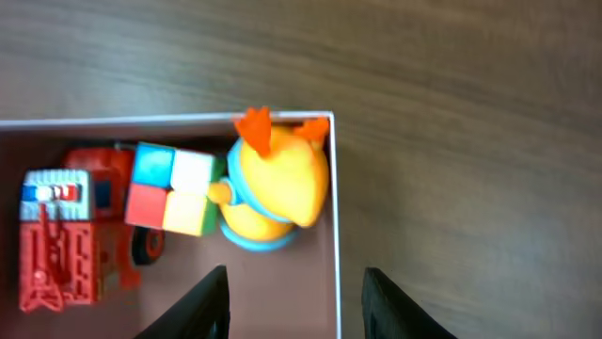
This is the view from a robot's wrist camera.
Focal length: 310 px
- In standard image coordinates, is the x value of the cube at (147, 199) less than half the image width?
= yes
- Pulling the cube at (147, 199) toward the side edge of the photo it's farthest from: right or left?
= right
